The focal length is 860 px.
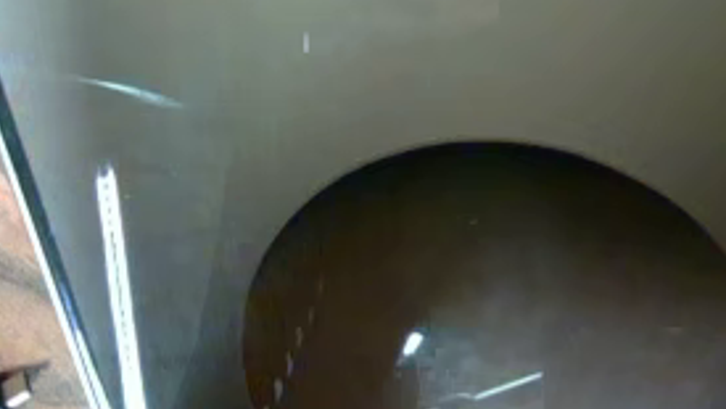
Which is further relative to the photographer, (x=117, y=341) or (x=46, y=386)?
(x=46, y=386)

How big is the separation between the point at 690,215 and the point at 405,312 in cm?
2.7

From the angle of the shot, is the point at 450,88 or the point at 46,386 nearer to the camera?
the point at 450,88

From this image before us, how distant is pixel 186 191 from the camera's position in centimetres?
7.9

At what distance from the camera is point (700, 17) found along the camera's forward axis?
6.6 cm

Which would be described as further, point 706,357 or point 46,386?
point 46,386

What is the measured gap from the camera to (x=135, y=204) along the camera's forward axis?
8.1 centimetres

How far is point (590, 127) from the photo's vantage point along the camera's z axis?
70 millimetres

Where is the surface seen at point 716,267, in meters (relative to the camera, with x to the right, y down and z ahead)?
(0.031, 0.005, 0.071)

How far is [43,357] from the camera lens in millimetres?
246

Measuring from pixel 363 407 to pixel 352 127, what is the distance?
0.026 m

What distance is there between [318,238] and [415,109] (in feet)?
0.048

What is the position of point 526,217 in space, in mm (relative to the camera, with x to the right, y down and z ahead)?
(14, 1, 73)

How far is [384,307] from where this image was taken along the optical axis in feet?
0.256

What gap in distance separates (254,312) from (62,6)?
0.029 metres

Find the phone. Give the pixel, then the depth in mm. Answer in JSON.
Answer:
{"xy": [542, 273], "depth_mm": 74}

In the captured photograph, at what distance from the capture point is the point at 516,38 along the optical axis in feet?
0.228

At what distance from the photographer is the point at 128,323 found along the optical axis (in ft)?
0.275
